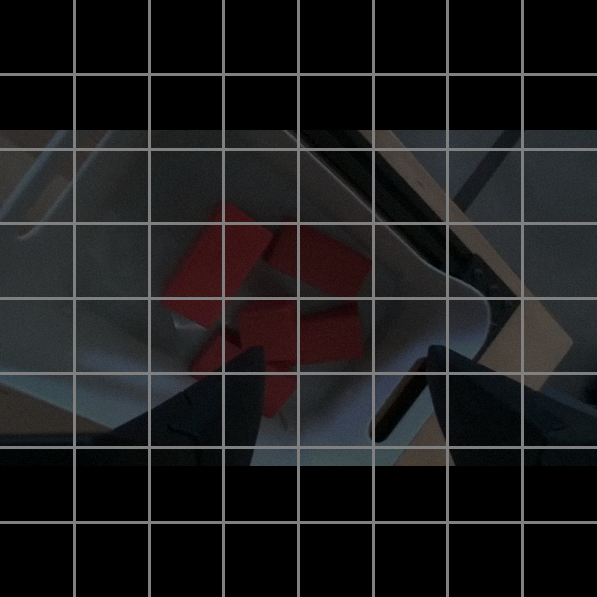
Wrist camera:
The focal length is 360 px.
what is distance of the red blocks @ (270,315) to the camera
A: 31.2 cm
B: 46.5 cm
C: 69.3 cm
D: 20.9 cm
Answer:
D: 20.9 cm
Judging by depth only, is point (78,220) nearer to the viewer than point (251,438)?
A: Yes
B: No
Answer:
B: No
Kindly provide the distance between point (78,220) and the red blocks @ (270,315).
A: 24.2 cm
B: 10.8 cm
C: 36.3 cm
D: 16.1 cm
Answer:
B: 10.8 cm
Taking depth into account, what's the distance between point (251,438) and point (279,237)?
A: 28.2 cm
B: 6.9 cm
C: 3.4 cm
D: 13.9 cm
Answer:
D: 13.9 cm
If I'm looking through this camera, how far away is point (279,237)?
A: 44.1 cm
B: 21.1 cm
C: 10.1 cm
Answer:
B: 21.1 cm
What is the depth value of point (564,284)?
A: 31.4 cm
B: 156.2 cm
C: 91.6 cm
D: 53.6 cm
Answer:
B: 156.2 cm
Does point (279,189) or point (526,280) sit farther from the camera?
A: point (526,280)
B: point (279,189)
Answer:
A: point (526,280)
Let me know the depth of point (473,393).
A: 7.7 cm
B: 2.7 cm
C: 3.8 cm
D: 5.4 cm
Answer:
A: 7.7 cm
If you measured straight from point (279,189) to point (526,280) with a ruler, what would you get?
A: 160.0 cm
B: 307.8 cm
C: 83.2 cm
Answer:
A: 160.0 cm
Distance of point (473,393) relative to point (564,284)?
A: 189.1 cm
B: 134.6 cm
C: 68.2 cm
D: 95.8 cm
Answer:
A: 189.1 cm
